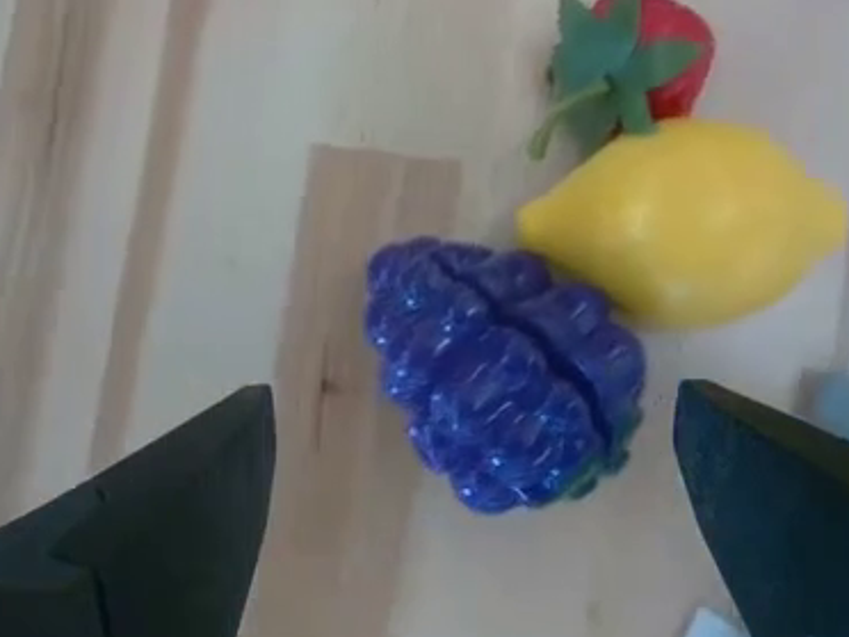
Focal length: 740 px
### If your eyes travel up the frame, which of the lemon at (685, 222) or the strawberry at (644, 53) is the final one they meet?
The strawberry.

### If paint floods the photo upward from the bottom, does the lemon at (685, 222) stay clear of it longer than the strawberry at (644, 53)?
No.

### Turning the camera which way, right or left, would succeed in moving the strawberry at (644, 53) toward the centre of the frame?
Right.

